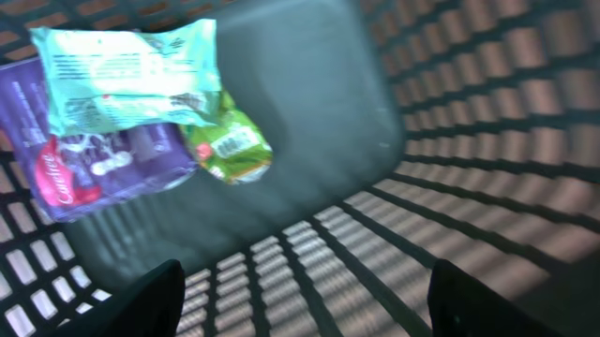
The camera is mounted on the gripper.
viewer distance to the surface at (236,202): 32.1cm
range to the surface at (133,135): 24.7cm
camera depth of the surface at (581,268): 15.0cm
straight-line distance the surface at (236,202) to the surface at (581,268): 26.9cm
